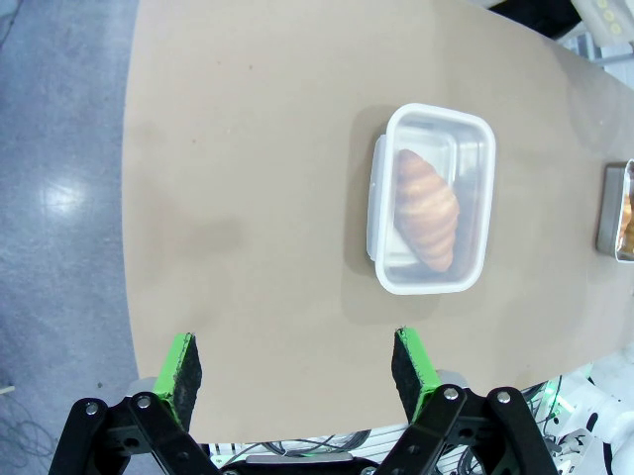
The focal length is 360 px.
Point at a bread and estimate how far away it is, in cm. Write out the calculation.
Position in the image: (426, 208)
Edge pixels: (425, 263), (428, 163)
Apparent span = √((428 - 425)² + (263 - 163)²) = 100 px
Actual span ≈ 12.1 cm
Distance = focal length × actual span / apparent span = 360 × 12.1 / 100 = 43.6 cm
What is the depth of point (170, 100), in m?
0.334
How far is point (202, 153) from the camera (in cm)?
35.3
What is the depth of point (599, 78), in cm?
44.7
